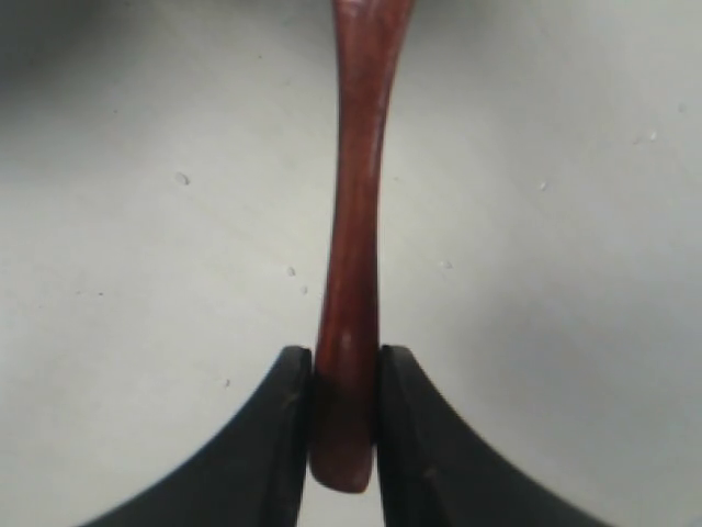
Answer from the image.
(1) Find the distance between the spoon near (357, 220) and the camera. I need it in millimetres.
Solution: 101 millimetres
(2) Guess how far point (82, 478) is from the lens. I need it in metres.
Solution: 0.250 metres
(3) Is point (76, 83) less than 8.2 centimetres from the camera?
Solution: no
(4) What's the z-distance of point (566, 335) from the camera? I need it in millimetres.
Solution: 276 millimetres
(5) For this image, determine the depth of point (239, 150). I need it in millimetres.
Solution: 190 millimetres
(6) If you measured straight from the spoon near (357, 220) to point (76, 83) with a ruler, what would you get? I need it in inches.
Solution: 4.6 inches
